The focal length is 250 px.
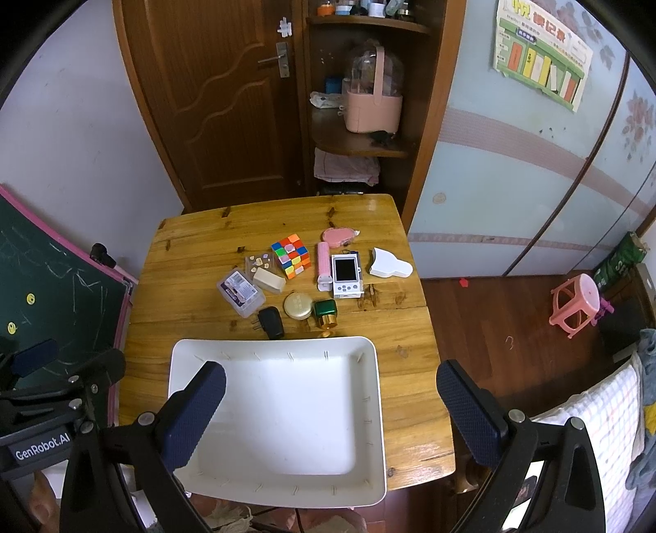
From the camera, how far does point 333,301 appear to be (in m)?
0.439

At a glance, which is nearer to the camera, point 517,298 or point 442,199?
point 442,199

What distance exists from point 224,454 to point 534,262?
1.662 meters

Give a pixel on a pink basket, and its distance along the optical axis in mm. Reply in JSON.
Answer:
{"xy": [372, 108], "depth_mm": 626}

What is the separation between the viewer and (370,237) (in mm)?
554

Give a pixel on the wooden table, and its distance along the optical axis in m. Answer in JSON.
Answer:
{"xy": [197, 246], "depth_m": 0.550}

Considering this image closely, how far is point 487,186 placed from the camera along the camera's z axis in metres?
0.714

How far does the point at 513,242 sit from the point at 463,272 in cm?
32.8

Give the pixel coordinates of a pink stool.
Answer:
(576, 304)

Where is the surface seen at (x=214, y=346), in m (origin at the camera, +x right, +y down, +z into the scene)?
(-0.189, 0.091, 0.370)

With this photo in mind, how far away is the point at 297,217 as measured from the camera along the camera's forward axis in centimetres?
58.5

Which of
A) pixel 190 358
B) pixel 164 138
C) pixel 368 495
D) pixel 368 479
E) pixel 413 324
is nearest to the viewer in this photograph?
pixel 368 495

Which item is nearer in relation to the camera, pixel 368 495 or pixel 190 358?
pixel 368 495

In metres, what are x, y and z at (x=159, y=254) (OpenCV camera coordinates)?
(-0.446, -0.093, 0.543)

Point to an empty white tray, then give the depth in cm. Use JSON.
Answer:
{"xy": [369, 410], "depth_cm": 35.7}

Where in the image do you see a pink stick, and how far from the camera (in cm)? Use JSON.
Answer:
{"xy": [323, 265], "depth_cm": 48.8}

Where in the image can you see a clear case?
(241, 291)

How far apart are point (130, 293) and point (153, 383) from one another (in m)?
0.432

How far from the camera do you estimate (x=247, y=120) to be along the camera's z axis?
1027 millimetres

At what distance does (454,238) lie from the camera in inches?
38.59

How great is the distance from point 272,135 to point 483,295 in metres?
1.435

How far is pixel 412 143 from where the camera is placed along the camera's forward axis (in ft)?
2.050

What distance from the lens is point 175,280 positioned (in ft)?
1.655
